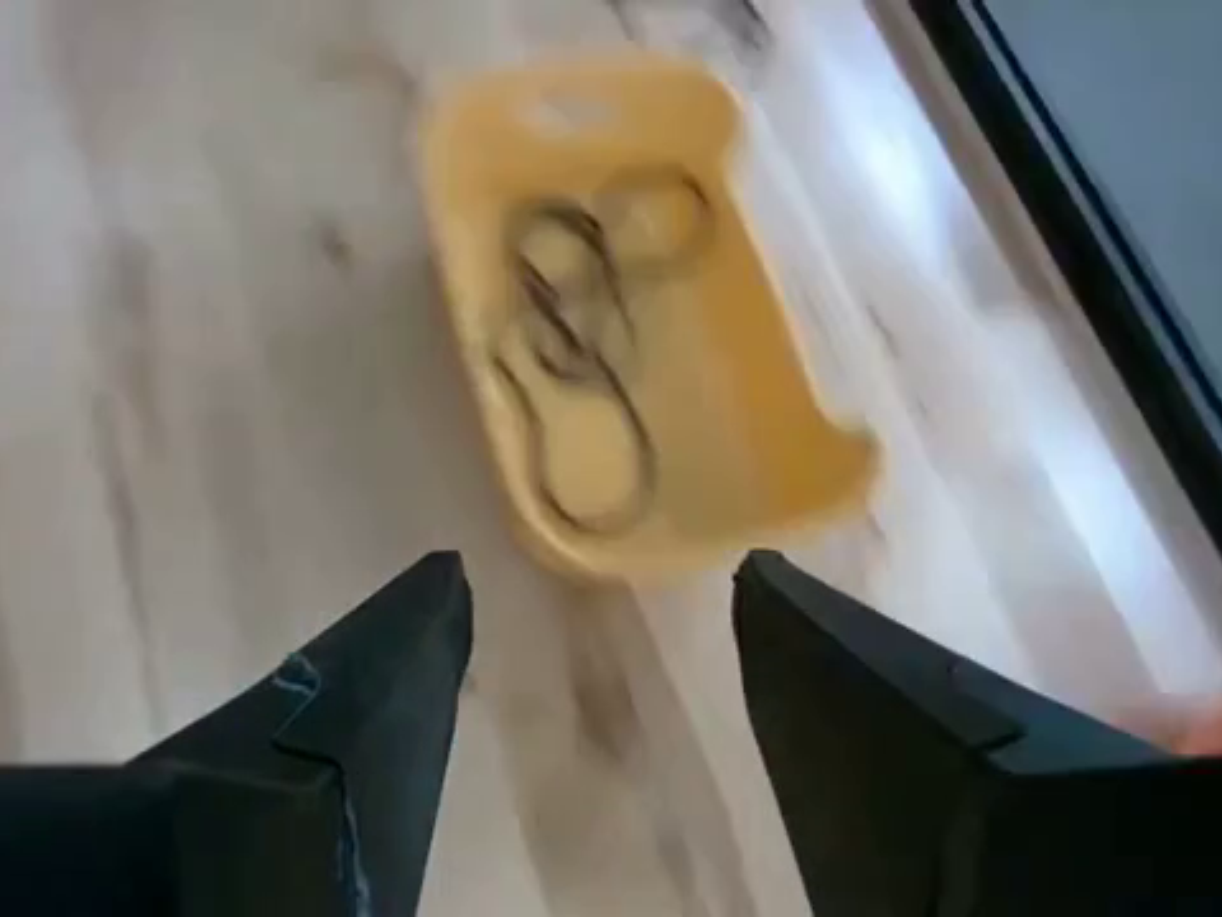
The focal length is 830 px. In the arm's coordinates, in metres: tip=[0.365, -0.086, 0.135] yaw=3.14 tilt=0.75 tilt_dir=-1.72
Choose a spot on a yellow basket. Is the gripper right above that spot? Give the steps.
Yellow basket: at (548, 128)
Going straight down, the gripper lands at: (507, 695)
Gap right in the image ≈ 0.007 m
Gap up in the image ≈ 0.170 m
Image right, in the arm's axes = (cos(yaw), sin(yaw)) = (cos(3.14), sin(3.14)) = (-1.000, 0.002)
Image up, in the arm's axes = (-sin(yaw), cos(yaw)) = (-0.002, -1.000)
Move = gap right × image right + gap up × image up = 0.007 × (-1.000, 0.002) + 0.170 × (-0.002, -1.000) = (-0.007, -0.170) m
Target = tip + move = (0.365, -0.086) + (-0.007, -0.170) = (0.358, -0.256) m
Distance to move = √((-0.007)² + (-0.170)²) = 0.170 m
Lined up (within 0.02 m)? 0.170 ≥ 0.02, so no
